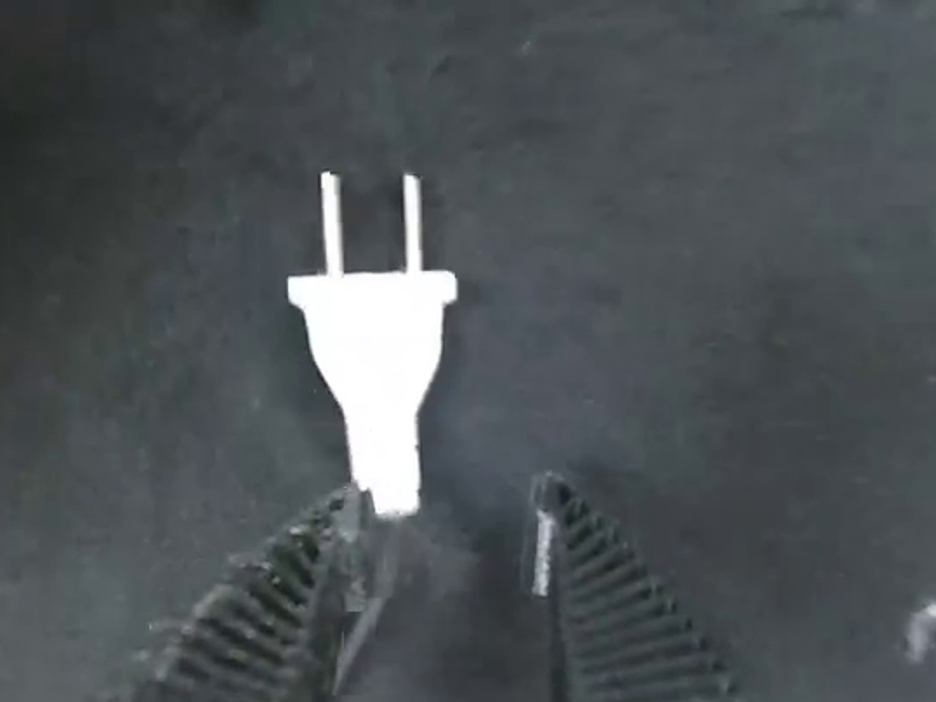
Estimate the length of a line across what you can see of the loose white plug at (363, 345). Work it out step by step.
True span ≈ 2.0 cm
Edge pixels: (314, 363), (443, 317)
Span in pixels = √((443 - 314)² + (363 - 317)²) = 137 px
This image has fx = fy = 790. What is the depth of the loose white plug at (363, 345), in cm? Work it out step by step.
Distance = focal length · true span / span in pixels = 790 · 2.0 / 137 = 11.5 cm
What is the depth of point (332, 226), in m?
0.12
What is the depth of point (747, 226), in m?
0.14
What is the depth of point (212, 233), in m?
0.12
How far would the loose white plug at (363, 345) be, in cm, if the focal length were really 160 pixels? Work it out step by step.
Distance = focal length · true span / span in pixels = 160 · 2.0 / 137 = 2.3 cm
